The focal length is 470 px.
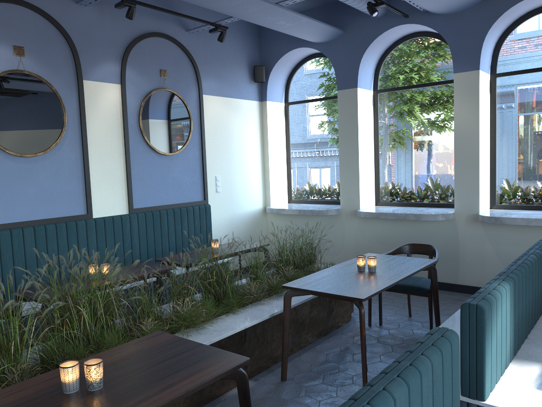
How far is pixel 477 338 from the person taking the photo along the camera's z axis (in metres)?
2.35

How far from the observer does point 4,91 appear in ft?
14.9

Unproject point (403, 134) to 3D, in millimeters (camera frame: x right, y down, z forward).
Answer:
(1874, -976, 6633)

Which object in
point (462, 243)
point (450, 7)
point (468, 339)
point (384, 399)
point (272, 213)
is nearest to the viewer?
point (384, 399)

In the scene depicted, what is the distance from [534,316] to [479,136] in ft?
9.16

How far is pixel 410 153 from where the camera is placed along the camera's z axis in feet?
21.6

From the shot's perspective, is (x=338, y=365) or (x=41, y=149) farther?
(x=41, y=149)

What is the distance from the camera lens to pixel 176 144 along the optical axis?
6191 mm

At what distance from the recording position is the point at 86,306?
3069 mm

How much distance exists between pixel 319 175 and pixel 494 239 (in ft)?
9.45

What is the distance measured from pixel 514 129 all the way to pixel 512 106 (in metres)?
0.28

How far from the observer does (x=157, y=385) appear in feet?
6.64

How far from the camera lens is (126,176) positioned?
5621mm

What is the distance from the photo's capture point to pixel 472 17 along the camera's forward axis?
5.47 meters

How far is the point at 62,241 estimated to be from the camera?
494 cm

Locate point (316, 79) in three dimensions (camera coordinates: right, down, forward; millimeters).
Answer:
(718, -1970, 7449)

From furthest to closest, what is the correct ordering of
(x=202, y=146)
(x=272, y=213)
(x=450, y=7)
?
1. (x=272, y=213)
2. (x=202, y=146)
3. (x=450, y=7)

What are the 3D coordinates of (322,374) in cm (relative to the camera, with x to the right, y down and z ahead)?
(41, 136, 373)

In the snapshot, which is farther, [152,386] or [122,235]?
[122,235]

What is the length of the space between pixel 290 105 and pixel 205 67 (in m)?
1.78

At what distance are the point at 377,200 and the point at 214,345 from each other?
13.9ft

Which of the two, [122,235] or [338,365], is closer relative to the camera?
[338,365]

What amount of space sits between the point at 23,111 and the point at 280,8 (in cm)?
297
